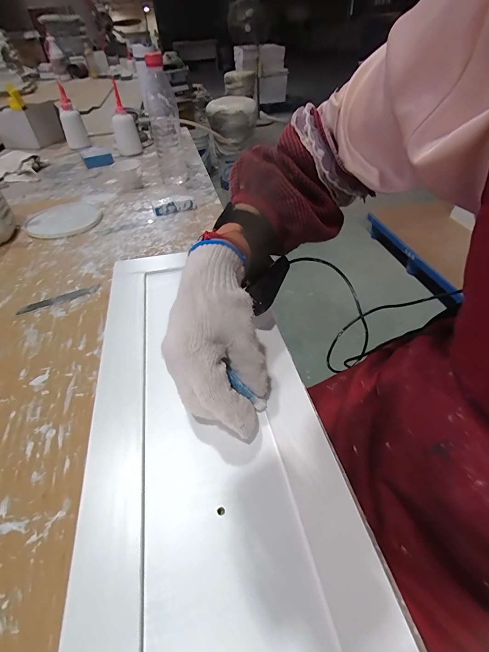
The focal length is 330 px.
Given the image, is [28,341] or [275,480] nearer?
[275,480]

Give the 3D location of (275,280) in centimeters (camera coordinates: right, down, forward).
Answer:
(3.1, -4.5, 32.7)

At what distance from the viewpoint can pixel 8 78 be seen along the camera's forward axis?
191.5 centimetres

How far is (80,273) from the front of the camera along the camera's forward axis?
1.507ft

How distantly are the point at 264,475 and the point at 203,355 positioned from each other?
9.7 centimetres

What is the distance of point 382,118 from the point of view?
0.249 m

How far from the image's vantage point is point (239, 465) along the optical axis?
0.242 meters

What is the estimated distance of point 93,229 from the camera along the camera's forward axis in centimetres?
55.6

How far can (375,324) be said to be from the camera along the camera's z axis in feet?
4.895

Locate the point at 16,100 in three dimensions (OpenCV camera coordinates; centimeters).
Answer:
(-63.6, -63.0, 91.9)

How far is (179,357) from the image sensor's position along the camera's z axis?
9.08 inches

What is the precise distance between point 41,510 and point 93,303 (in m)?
0.238

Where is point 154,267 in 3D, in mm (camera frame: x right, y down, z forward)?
(-121, -78, 440)

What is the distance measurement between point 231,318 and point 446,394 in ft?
0.587

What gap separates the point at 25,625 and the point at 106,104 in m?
1.923

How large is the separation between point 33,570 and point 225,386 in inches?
6.50

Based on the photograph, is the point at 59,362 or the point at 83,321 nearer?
the point at 59,362

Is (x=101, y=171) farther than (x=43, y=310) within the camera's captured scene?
Yes

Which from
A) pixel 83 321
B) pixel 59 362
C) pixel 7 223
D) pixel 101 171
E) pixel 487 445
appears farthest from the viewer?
pixel 101 171

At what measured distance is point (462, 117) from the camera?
20.1 cm

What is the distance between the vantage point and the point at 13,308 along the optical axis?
0.403m

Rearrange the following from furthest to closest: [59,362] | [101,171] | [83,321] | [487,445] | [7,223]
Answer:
[101,171]
[7,223]
[83,321]
[59,362]
[487,445]

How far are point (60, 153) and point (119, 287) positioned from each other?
2.578ft
